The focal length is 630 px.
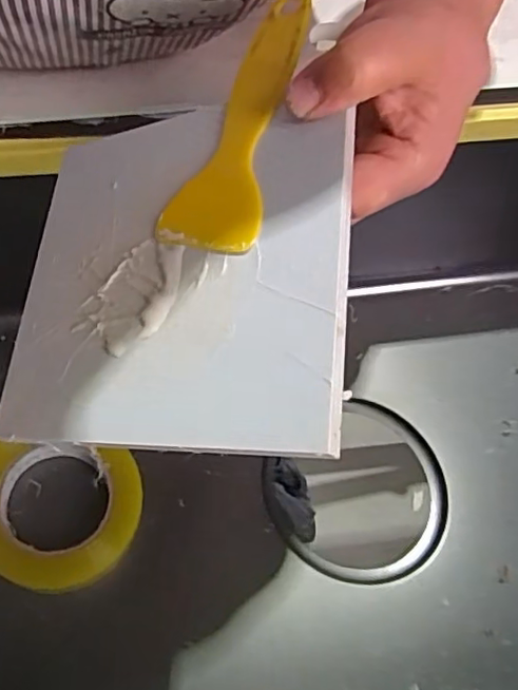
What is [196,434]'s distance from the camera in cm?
22.1

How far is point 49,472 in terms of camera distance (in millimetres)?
474

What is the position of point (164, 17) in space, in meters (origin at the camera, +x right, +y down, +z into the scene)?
(-0.049, -0.167, 0.304)

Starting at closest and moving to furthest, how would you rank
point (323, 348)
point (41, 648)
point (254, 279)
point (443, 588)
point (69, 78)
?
point (323, 348) → point (254, 279) → point (69, 78) → point (41, 648) → point (443, 588)

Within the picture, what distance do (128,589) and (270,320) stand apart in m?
0.316

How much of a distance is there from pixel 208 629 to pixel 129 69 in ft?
1.267

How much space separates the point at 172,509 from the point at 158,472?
29 mm

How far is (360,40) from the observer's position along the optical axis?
222 millimetres

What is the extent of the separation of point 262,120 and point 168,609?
0.351 m

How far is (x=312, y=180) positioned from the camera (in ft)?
0.771

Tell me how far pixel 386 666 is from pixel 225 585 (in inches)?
4.72

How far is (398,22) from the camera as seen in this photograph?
22.7 centimetres

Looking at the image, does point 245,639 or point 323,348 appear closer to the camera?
point 323,348

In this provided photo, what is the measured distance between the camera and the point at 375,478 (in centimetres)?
115.3

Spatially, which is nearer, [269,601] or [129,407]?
[129,407]

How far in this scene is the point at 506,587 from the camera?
50.2 centimetres

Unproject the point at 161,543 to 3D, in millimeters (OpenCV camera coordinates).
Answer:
(-75, 146, 474)

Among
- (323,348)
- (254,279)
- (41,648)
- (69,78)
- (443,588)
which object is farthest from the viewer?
(443,588)

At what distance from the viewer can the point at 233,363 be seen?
8.73 inches

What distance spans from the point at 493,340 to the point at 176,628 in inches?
14.09

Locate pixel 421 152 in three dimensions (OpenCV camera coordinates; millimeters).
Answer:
(63, -78, 258)

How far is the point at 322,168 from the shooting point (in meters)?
0.235

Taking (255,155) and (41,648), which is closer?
(255,155)
